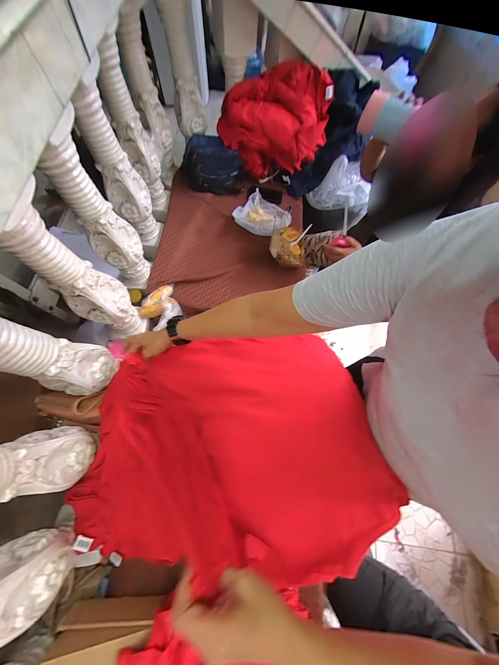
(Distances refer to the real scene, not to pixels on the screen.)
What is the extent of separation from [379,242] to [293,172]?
3.507 feet

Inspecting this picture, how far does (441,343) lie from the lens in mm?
218

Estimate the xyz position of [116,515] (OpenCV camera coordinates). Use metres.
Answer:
(-0.330, 0.456, 0.535)

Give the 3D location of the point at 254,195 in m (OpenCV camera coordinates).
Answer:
(0.021, -0.616, 0.968)

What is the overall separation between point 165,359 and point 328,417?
1.286 feet

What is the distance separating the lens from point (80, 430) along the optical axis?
534 millimetres

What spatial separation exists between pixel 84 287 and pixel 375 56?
248.8 centimetres

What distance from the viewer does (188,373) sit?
1.631ft

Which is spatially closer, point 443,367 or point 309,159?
point 443,367

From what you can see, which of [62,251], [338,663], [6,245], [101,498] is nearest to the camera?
[338,663]

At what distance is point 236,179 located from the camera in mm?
978

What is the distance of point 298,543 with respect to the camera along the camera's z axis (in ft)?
1.264

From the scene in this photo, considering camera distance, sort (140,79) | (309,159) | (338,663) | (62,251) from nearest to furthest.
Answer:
1. (338,663)
2. (62,251)
3. (140,79)
4. (309,159)

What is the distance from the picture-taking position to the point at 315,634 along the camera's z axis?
237mm

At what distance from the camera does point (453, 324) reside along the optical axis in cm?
19.5

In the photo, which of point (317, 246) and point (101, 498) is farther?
point (317, 246)

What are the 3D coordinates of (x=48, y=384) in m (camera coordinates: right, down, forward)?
(-0.477, 0.124, 0.510)

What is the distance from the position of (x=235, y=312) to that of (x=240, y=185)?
86.3cm

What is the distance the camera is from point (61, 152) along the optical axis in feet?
1.445

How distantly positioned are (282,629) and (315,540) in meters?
0.186

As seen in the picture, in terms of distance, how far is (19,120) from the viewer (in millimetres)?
264

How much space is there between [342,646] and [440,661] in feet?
0.339

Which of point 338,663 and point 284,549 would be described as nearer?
point 338,663
